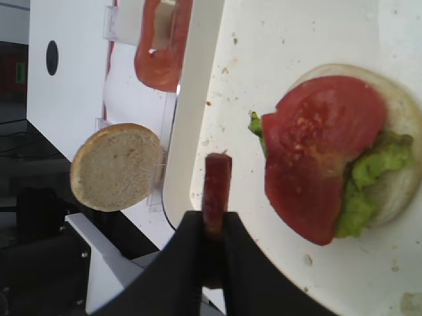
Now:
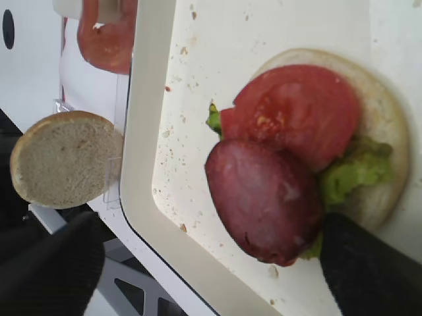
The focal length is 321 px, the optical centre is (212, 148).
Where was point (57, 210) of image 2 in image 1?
[91, 222]
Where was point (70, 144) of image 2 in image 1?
[122, 152]
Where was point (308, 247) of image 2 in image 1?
[345, 223]
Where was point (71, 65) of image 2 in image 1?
[115, 87]
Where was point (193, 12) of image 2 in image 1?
[234, 38]
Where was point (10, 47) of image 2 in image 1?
[52, 74]
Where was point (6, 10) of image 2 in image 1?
[51, 41]
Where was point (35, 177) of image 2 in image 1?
[91, 180]
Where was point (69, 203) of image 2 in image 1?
[115, 206]
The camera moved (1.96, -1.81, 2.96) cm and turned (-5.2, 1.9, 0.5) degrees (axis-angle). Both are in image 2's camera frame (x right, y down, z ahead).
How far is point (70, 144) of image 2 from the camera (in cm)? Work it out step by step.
In image 1: (122, 152)
Lens distortion: small
Corrected for the turn = (122, 152) rotated by (5.2, -1.9, -0.5) degrees = (110, 124)
Shift in x = 110 - 70 = 40 px
Pixels from centre = 110 - 212 = -102 px
Depth = (focal length * move right - pixels from centre * move ahead) / shift = (321 * 1.96 - (-102) * 2.96) / 40 = (629.16 - (-301.92)) / 40 = 931.08 / 40 = 23.3 cm
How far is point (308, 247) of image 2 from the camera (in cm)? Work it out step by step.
In image 1: (345, 223)
Lens distortion: small
Corrected for the turn = (345, 223) rotated by (5.2, -1.9, -0.5) degrees = (331, 191)
Shift in y = 191 - 247 = -56 px
Pixels from centre = 191 - 148 = 43 px
Depth = (focal length * move down - pixels from centre * move ahead) / shift = (321 * (-1.81) - 43 * 2.96) / (-56) = (-581.01 - 127.28) / (-56) = -708.29 / (-56) = 12.6 cm
